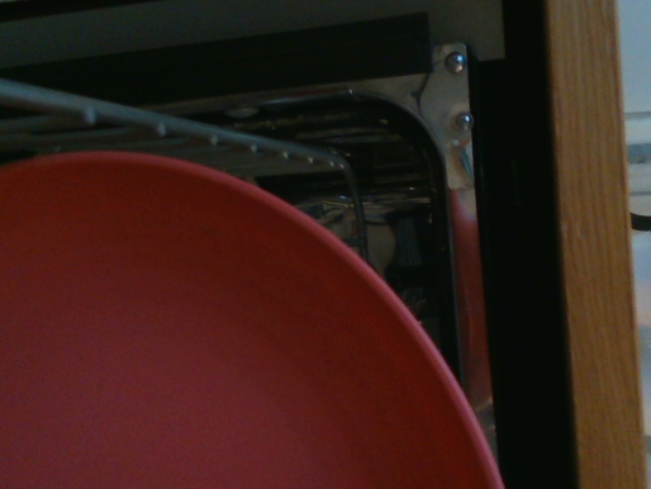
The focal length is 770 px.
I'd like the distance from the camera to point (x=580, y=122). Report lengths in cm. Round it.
30 cm.

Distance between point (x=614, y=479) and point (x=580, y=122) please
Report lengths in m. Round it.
0.14 m.

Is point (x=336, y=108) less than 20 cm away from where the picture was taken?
No.

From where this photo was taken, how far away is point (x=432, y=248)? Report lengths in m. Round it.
0.36 m.

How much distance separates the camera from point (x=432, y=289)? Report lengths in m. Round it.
0.35 m.

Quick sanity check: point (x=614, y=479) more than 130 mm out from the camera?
Yes.

